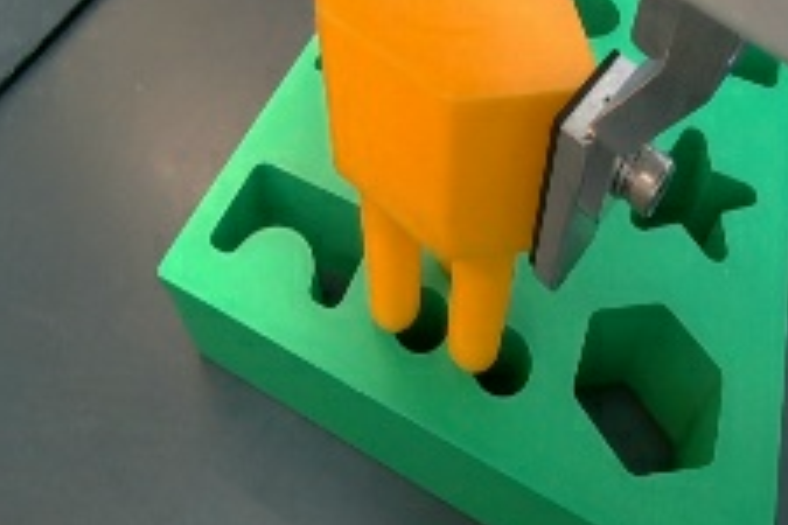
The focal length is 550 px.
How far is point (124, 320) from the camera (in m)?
0.27
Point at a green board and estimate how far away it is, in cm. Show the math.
Location: (625, 425)
Opposite edges: (184, 317), (782, 351)
Apparent size = √((782 − 184)² + (351 − 317)²) = 599 px
True size ≈ 23.4 cm
Depth = focal length × true size / apparent size = 550 × 23.4 / 599 = 21.5 cm
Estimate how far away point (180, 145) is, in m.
0.32
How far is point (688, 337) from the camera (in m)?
0.20
